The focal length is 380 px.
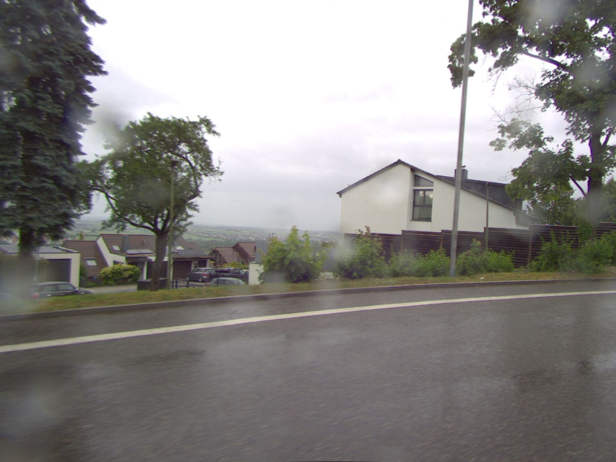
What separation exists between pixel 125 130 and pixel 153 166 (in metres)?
5.38

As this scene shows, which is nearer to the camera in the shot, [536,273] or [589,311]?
[589,311]

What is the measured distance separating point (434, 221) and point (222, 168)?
1455cm

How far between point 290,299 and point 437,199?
19.3m

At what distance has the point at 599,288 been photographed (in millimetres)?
8392

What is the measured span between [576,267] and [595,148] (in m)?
4.67

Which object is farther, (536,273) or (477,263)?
(477,263)

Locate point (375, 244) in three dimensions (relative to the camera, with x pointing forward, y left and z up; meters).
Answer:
(10.83, -1.97, -0.37)

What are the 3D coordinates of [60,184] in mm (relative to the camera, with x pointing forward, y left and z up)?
(11919, 7378, 1341)

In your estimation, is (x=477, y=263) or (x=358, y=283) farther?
(x=477, y=263)

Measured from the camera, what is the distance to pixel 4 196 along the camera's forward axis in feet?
35.8

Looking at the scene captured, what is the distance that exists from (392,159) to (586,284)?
1848 cm

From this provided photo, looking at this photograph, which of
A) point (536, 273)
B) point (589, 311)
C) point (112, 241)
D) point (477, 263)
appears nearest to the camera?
point (589, 311)

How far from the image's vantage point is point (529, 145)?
47.5 feet

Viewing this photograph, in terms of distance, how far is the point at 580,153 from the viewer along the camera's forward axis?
12.1 meters

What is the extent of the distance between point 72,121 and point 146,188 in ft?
8.79

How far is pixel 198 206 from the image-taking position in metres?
17.6

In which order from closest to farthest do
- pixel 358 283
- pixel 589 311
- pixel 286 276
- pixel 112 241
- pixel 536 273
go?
1. pixel 589 311
2. pixel 358 283
3. pixel 286 276
4. pixel 536 273
5. pixel 112 241

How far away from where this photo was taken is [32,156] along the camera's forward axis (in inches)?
428

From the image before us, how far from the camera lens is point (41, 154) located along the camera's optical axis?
11102 millimetres

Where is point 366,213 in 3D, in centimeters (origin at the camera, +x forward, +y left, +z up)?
(2804, -437, 123)

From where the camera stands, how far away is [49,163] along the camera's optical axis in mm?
11362

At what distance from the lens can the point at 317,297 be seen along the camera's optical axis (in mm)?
7396
